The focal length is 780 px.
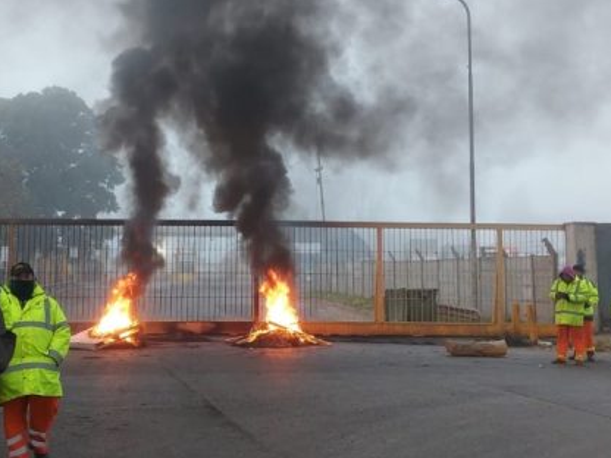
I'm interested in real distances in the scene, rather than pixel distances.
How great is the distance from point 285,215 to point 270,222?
2.46ft

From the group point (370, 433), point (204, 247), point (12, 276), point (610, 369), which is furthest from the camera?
point (204, 247)

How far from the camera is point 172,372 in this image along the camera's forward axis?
9749mm

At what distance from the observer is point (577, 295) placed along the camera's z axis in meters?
11.6

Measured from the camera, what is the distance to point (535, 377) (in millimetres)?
10101

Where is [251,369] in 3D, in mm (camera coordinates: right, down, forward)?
(-701, 1798, 10114)

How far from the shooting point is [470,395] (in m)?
8.50

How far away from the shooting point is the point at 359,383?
9160mm

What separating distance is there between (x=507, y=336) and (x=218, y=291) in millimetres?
5413

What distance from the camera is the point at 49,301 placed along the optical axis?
544 centimetres

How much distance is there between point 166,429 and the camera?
6.49m

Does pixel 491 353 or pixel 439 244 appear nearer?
pixel 491 353

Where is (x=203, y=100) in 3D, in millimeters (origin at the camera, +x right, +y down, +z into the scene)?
(-1912, -2402, 14430)

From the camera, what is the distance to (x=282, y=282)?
1382 cm

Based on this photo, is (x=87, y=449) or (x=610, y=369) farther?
(x=610, y=369)

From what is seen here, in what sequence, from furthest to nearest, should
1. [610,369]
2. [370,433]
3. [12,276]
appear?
1. [610,369]
2. [370,433]
3. [12,276]

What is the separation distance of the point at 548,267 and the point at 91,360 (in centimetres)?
900

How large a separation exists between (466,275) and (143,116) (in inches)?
273

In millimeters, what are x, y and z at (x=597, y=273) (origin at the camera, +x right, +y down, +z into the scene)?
(5571, 846, 15769)

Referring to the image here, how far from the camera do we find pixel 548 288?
15.5 meters

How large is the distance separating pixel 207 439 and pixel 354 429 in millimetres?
1272

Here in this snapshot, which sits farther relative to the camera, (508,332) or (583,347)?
(508,332)

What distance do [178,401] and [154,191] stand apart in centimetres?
689
